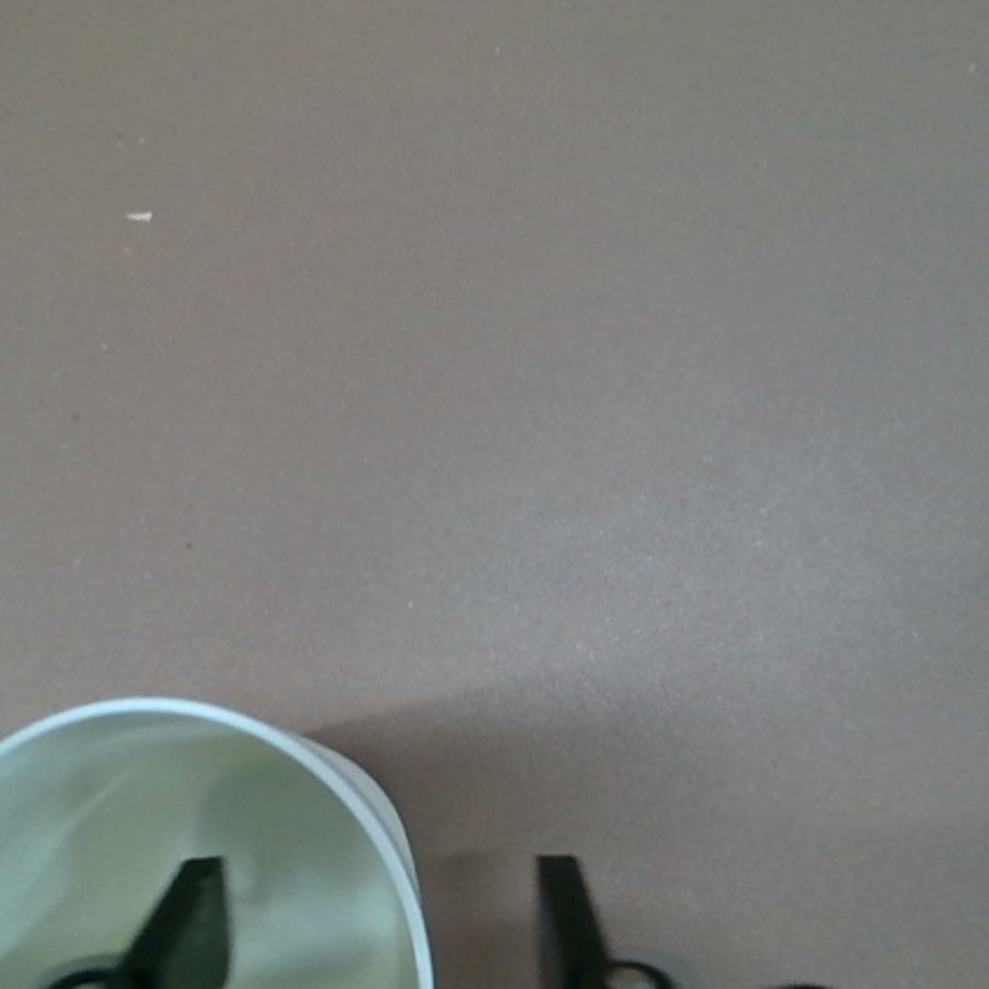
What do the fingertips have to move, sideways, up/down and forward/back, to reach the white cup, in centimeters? Left: 5.7 cm / up: 1.1 cm / back: 1.2 cm
